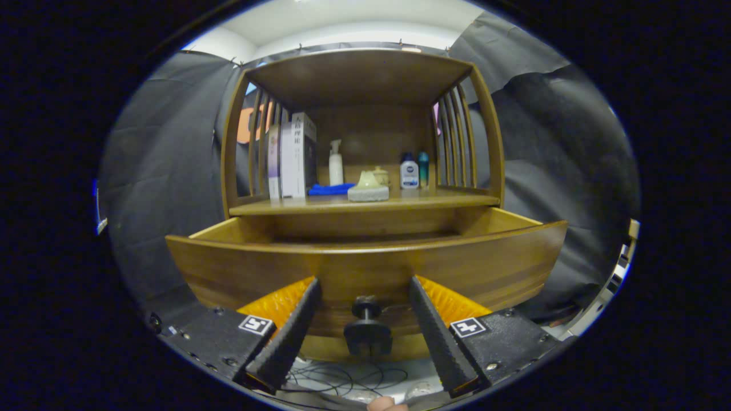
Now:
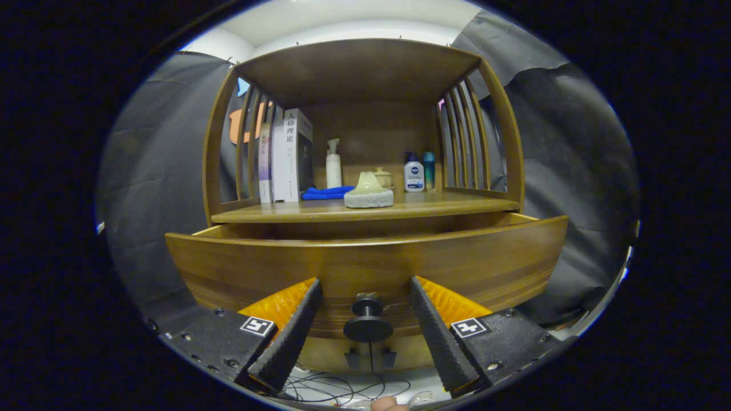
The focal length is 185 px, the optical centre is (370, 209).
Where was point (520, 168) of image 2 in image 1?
[501, 167]
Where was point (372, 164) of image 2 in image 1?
[371, 163]
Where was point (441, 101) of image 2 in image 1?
[435, 105]
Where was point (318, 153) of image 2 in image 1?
[322, 153]
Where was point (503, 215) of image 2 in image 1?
[485, 209]
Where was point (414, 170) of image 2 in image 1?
[410, 169]
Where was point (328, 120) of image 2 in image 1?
[330, 122]
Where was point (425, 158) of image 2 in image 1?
[420, 158]
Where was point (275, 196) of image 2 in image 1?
[283, 192]
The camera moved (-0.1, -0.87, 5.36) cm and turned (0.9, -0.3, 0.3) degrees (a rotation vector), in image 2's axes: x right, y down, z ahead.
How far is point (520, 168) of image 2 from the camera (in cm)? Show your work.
In image 1: (501, 167)
Lens distortion: too large to triangulate
Depth by eye ≈ 21.8 cm
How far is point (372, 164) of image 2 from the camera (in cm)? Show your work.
In image 1: (371, 163)
Lens distortion: too large to triangulate
Depth by eye ≈ 55.8 cm
